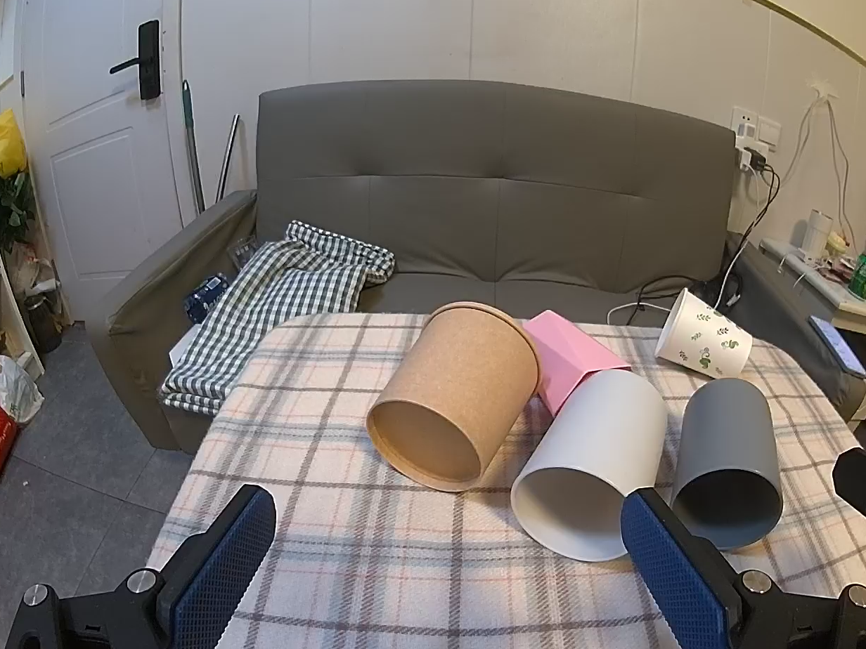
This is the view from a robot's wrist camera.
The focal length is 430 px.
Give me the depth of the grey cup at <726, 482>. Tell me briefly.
242 mm or so.

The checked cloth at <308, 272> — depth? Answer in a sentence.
I'd estimate 782 mm.

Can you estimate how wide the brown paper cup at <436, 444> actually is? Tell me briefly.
71 mm, roughly.

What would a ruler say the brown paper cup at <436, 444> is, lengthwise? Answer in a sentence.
It's 117 mm long.

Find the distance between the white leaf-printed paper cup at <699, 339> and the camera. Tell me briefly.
About 332 mm from the camera.

